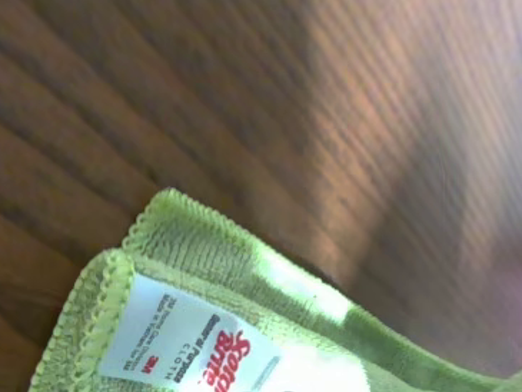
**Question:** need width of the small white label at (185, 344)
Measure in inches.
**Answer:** 0.8 inches.

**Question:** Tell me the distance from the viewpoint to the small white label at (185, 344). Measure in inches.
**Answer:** 4.2 inches.

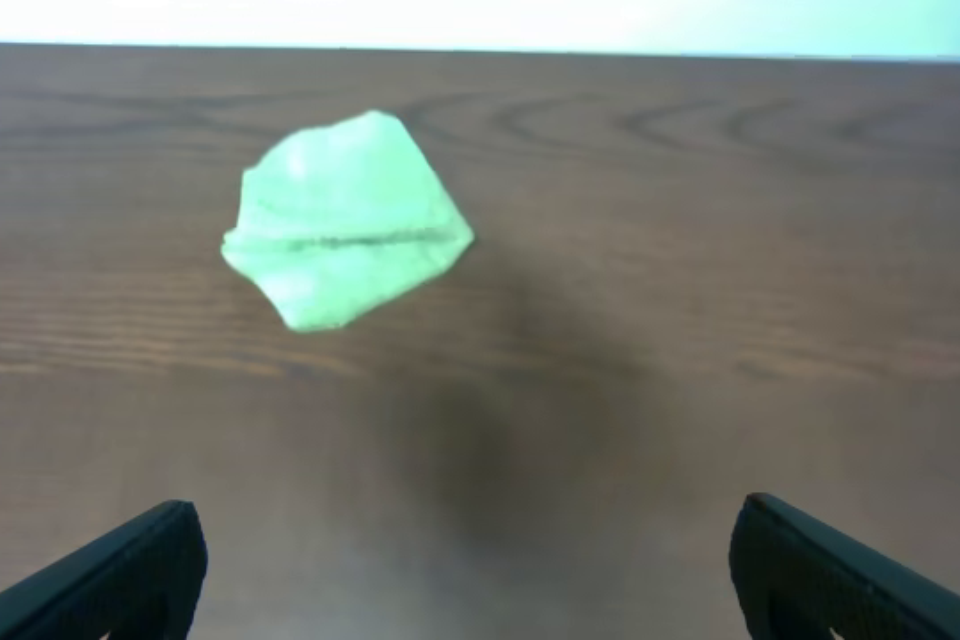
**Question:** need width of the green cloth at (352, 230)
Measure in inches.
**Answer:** 6.1 inches.

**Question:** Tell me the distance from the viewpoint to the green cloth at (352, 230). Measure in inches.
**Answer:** 15.9 inches.

